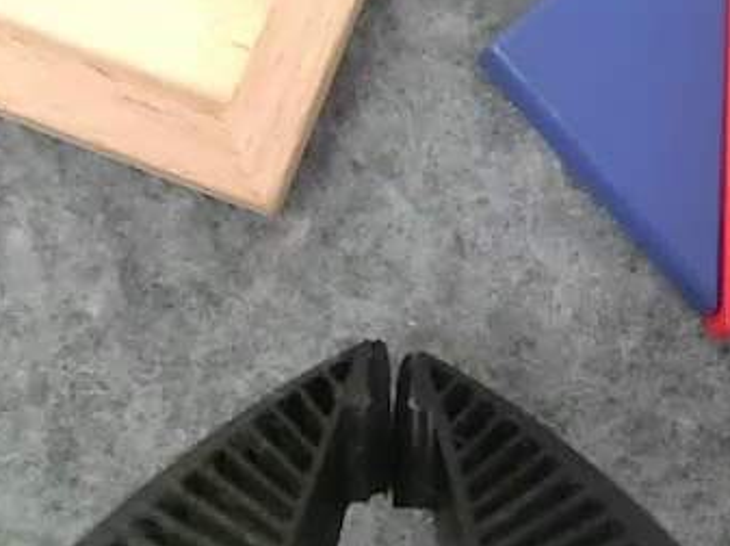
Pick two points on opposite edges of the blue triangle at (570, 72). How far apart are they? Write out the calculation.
Real size ≈ 3.4 cm
Edges: (485, 70), (724, 78)
Size in pixels = √((724 - 485)² + (78 - 70)²) = 239 px
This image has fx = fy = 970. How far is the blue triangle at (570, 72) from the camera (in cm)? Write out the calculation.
Distance = focal length × real size / size in pixels = 970 × 3.4 / 239 = 13.8 cm
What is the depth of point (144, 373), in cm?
13.3
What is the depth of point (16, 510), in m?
0.130
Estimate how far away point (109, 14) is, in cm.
13.6
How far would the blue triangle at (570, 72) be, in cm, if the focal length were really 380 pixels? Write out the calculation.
Distance = focal length × real size / size in pixels = 380 × 3.4 / 239 = 5.4 cm
